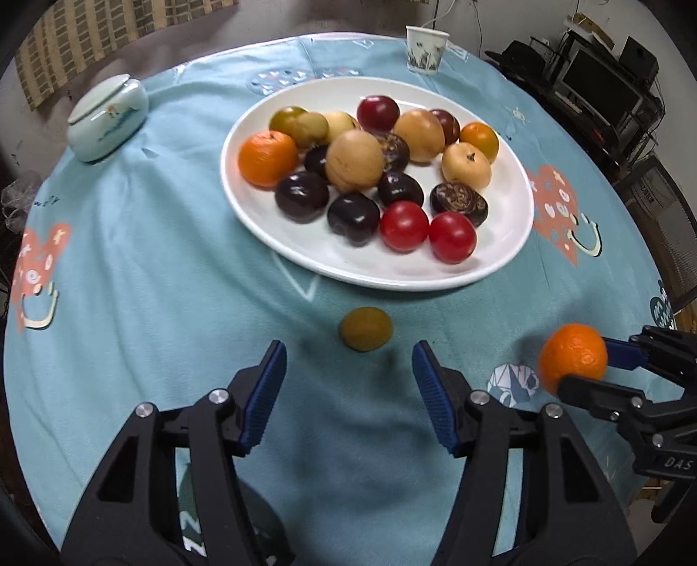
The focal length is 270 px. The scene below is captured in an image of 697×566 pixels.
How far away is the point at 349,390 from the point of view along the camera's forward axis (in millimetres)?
139

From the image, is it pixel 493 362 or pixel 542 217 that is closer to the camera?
pixel 493 362

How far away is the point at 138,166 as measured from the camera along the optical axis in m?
0.20

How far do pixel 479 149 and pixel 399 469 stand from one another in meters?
0.25

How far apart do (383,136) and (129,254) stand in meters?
0.22

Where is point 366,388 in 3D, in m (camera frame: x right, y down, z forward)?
(0.010, 0.062, 0.140)

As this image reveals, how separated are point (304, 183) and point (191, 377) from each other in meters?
0.14

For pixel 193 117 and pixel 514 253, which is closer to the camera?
pixel 514 253

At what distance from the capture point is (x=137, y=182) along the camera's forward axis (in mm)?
191

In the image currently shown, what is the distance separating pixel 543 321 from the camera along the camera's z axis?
166 millimetres

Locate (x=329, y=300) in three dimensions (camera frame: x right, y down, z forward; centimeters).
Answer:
(-1.1, 1.4, 15.9)

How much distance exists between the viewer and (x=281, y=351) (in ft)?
0.36

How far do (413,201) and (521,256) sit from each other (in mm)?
107

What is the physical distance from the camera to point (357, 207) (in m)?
0.15

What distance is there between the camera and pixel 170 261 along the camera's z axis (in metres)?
0.16

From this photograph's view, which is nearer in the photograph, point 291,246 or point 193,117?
point 291,246

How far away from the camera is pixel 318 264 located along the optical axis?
0.13m

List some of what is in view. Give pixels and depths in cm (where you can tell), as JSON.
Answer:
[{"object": "pale lidded jar", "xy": [106, 118]}, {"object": "white plate", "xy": [305, 257], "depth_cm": 13.4}, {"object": "held orange", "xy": [573, 359]}, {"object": "paper cup", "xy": [426, 49]}, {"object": "small green-brown fruit", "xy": [366, 334], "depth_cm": 13.7}]
